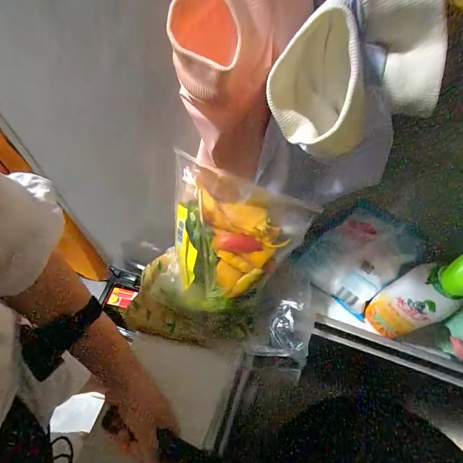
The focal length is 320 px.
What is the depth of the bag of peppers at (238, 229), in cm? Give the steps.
Endpoints: (189, 155), (189, 306)
Actual size ≈ 20.0 cm
Size in the image = 306 - 155 = 151 px
Depth = focal length · actual size / size in the image = 320 · 20.0 / 151 = 42.4 cm
